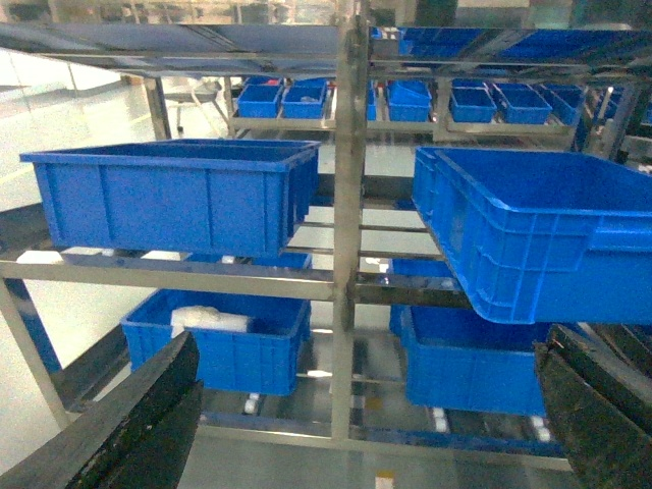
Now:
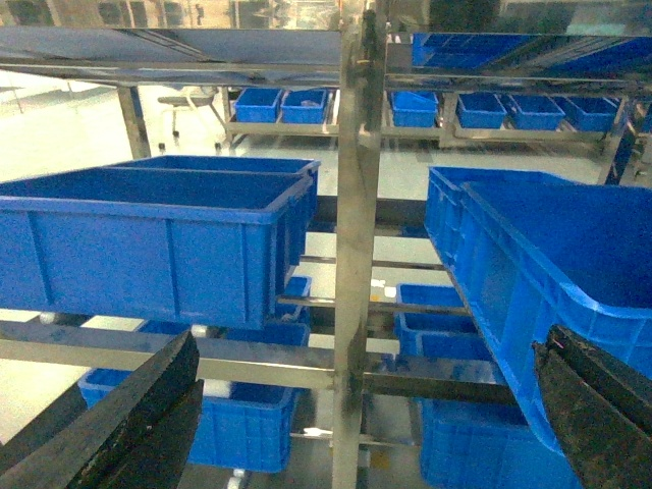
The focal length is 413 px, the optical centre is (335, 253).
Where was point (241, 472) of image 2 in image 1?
[256, 396]
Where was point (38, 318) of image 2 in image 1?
[101, 253]
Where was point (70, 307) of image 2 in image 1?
[128, 242]
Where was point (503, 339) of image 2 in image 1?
[461, 259]
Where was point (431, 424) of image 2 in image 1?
[413, 349]
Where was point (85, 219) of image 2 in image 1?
[142, 171]
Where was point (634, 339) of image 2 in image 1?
[531, 228]
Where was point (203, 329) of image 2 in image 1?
[231, 259]
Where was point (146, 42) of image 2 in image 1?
[194, 35]
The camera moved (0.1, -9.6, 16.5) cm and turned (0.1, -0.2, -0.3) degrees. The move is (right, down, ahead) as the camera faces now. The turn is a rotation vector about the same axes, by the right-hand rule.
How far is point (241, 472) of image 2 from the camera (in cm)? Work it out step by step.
Same point in image 1: (256, 396)
Lens distortion: small
With the camera's turn undone = (256, 396) rotated by (-0.1, 0.2, 0.3) degrees = (257, 396)
Disparity in y = 396 - 472 = -76 px
Pixels from centre = 396 - 253 = 143 px
Depth = (focal length * move down - pixels from centre * move ahead) / disparity = (413 * (-9.6) - 143 * 16.5) / (-76) = (-3964.8 - 2359.5) / (-76) = -6324.3 / (-76) = 83.2 cm
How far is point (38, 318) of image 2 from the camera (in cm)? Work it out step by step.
Same point in image 1: (101, 253)
Lens distortion: small
With the camera's turn undone = (101, 253) rotated by (-0.1, 0.2, 0.3) degrees = (103, 253)
Disparity in x = 103 - 38 = 65 px
Pixels from centre = 103 - 335 = -232 px
Depth = (focal length * move right - pixels from centre * move ahead) / disparity = (413 * 0.1 - (-232) * 16.5) / 65 = (41.3 - (-3828)) / 65 = 3869.3 / 65 = 59.5 cm
